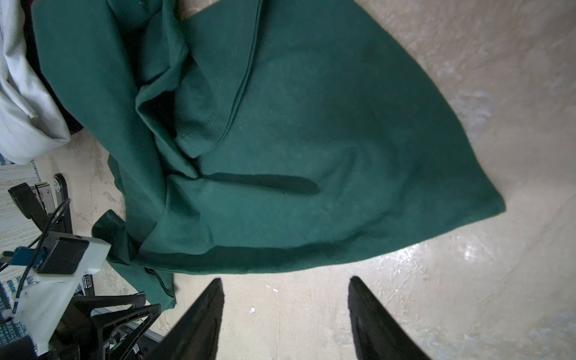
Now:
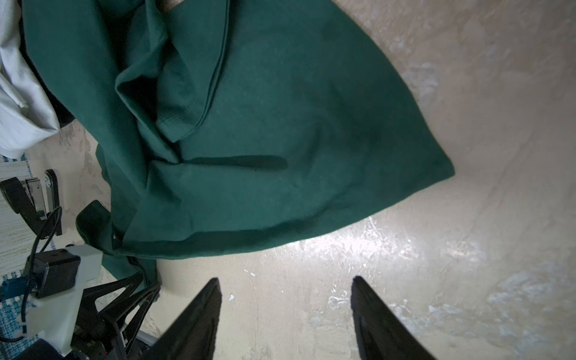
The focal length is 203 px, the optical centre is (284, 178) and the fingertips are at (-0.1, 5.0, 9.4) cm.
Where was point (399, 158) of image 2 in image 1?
[443, 190]
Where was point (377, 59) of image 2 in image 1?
[423, 84]
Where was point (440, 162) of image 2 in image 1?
[490, 196]
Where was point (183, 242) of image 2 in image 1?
[202, 256]
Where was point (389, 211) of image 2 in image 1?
[427, 241]
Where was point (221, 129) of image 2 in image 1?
[244, 146]
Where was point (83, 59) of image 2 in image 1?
[101, 77]
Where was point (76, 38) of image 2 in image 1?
[93, 55]
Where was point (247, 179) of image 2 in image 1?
[273, 200]
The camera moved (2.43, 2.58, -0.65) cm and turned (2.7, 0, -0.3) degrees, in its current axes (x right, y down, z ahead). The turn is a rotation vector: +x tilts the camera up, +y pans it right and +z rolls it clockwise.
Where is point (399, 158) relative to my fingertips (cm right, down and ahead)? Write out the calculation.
Same point in image 1: (443, 190)
Lens distortion: small
Corrected for the turn = (443, 190) rotated by (-2.7, 0, 0.3) degrees = (444, 200)
Shift in x = 444 - 399 = 45 px
Pixels from centre = 444 - 284 = 160 px
Depth = (focal length * move right - pixels from centre * move ahead) / shift = (203 * 2.43 - 160 * (-0.65)) / 45 = (493.29 - (-104)) / 45 = 597.29 / 45 = 13.3 cm
Right of the camera = (x - centre x) * depth / focal length = (399 - 284) * 13.3 / 203 = 7.5 cm
Down from the camera = (y - centre y) * depth / focal length = (158 - 178) * 13.3 / 203 = -1.3 cm
From the fingertips = (right, down, depth) - fingertips = (7.5, -1.3, 13.3) - (-0.1, 5.0, 9.4) = (7.6, -6.3, 3.9) cm
Between the fingers? no
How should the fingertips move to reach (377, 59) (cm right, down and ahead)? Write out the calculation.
Same point in image 1: (423, 84)
Lens distortion: small
Corrected for the turn = (423, 84) rotated by (-2.7, 0, 0.3) degrees = (421, 96)
Shift in x = 421 - 377 = 44 px
Pixels from centre = 421 - 284 = 137 px
Depth = (focal length * move right - pixels from centre * move ahead) / shift = (203 * 2.43 - 137 * (-0.65)) / 44 = (493.29 - (-89.05)) / 44 = 582.34 / 44 = 13.2 cm
Right of the camera ≈ 6.1 cm
Down from the camera ≈ -7.3 cm
From the fingertips = (right, down, depth) - fingertips = (6.1, -7.3, 13.2) - (-0.1, 5.0, 9.4) = (6.2, -12.3, 3.8) cm
Between the fingers? no
